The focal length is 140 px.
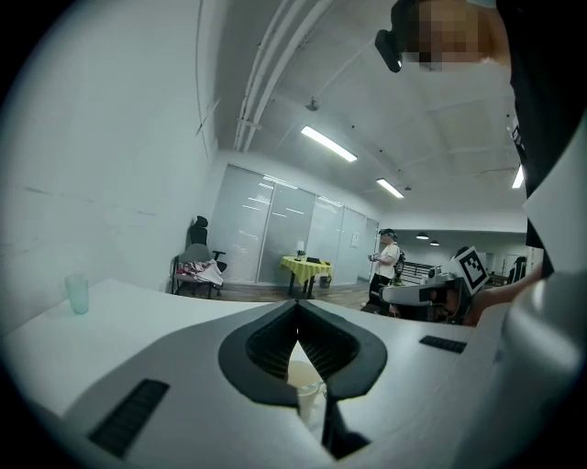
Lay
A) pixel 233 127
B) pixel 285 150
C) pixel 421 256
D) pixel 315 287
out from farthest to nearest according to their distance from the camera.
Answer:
pixel 421 256
pixel 315 287
pixel 285 150
pixel 233 127

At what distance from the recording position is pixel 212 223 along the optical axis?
235.5cm

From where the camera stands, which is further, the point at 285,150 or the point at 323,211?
the point at 323,211

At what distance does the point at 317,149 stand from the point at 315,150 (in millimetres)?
65

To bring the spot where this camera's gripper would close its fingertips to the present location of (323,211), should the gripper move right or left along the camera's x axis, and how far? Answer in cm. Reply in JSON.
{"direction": "right", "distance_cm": 72.9}

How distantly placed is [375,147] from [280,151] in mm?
2319

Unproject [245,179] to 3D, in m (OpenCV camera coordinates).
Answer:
(-0.989, -1.111, 2.602)

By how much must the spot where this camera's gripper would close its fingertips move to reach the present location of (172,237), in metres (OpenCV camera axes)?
(-1.369, -0.011, 1.150)

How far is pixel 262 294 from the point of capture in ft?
7.74

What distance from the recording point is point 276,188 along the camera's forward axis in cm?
290.3

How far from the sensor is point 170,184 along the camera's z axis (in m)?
0.94

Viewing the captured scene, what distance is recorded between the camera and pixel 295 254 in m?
3.13

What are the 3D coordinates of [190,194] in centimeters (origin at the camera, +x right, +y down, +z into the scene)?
(-137.5, -52.1, 154.4)

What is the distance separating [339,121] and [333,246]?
297.9 cm

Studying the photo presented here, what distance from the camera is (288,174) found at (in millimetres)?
3018

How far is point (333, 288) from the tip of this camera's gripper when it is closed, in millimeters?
3777

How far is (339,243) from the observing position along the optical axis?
3736 millimetres

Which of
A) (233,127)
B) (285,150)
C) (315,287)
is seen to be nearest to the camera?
(233,127)

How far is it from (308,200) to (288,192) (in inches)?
21.23

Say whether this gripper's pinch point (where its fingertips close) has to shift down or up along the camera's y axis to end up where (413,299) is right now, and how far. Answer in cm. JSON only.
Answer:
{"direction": "down", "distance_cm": 3.8}

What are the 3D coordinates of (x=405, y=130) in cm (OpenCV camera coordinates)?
(228.8, -213.1, 197.7)

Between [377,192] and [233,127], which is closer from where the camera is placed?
[233,127]

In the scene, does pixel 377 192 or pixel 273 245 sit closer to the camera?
pixel 273 245

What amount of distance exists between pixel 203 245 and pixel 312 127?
2379 millimetres

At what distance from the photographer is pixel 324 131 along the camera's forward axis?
2539 millimetres

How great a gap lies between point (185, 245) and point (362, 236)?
4561 mm

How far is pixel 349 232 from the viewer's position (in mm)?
3924
